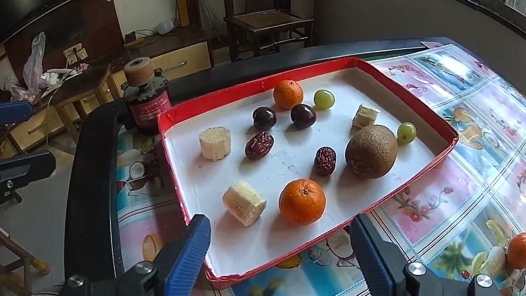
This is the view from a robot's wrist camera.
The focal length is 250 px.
**Question:** In terms of distance to the camera, which is greater: the green grape at (323, 98) or the bigger tangerine at (303, 199)?
**Answer:** Between the green grape at (323, 98) and the bigger tangerine at (303, 199), the object deeper in the scene is the green grape.

**Question:** is the bigger tangerine at (303, 199) over 3 in wide
Answer yes or no.
**Answer:** No.

**Question:** Tell me the distance from the camera to the brown kiwi.
**Answer:** From where the picture was taken, the brown kiwi is about 8.2 in away.

**Question:** Can you measure the red-rimmed tray at (240, 251) to the green grape at (323, 98)?
**Answer:** As the crow flies, the red-rimmed tray at (240, 251) to the green grape at (323, 98) is 7.8 in.

